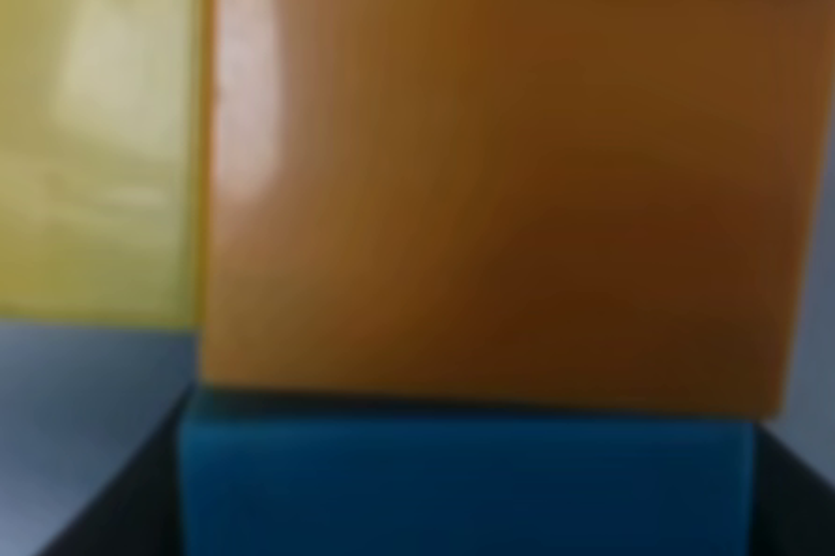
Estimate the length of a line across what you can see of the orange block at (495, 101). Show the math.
Actual size ≈ 4.3 cm
Opposite edges: (213, 78), (823, 129)
Size in the image = sqrt((823 - 213)^2 + (129 - 78)^2) = 612 px
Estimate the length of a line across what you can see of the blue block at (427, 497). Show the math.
Actual size ≈ 4.5 cm
Opposite edges: (184, 497), (749, 497)
Size in the image = 749 - 184 = 565 px
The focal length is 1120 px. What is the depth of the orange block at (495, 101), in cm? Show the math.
Depth = focal length * actual size / size in the image = 1120 * 4.3 / 612 = 7.9 cm
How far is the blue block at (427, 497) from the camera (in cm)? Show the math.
Depth = focal length * actual size / size in the image = 1120 * 4.5 / 565 = 8.9 cm
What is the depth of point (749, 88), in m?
0.080
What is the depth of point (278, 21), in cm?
7.9
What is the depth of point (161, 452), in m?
0.098
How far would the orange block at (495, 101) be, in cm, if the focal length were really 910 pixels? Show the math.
Depth = focal length * actual size / size in the image = 910 * 4.3 / 612 = 6.4 cm
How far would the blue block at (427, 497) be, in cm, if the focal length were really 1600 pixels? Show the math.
Depth = focal length * actual size / size in the image = 1600 * 4.5 / 565 = 12.7 cm
